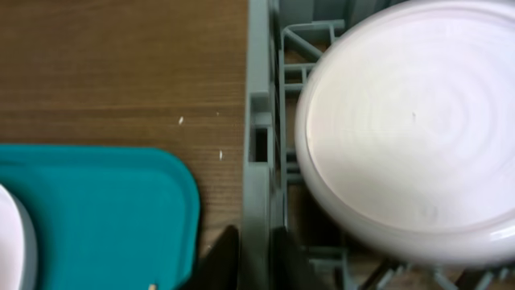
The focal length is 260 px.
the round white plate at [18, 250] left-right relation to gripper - left
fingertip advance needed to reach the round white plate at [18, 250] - 6.2 centimetres
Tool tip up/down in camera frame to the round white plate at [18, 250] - down
